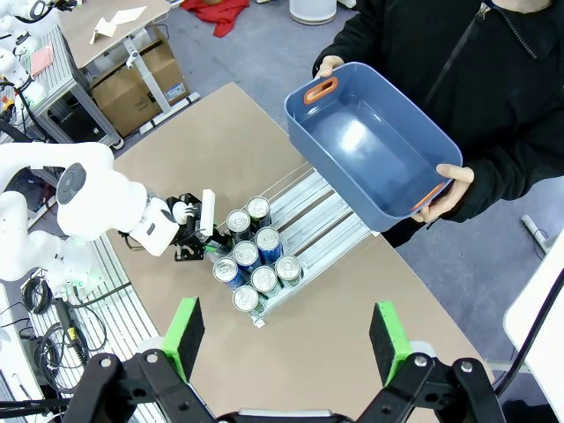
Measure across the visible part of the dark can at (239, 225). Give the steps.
Physical size: about 4.8 cm
Opposite edges: (228, 228), (250, 223)
Size in pixels = sqrt((250 - 228)^2 + (228 - 223)^2) = 23 px
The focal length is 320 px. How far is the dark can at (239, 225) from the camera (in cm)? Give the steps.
Depth = focal length * physical size / size in pixels = 320 * 4.8 / 23 = 66.8 cm
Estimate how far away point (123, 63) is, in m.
1.80
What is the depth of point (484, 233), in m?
1.64
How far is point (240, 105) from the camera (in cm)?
94.9
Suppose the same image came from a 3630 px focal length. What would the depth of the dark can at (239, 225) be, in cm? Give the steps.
Depth = focal length * physical size / size in pixels = 3630 * 4.8 / 23 = 757.6 cm
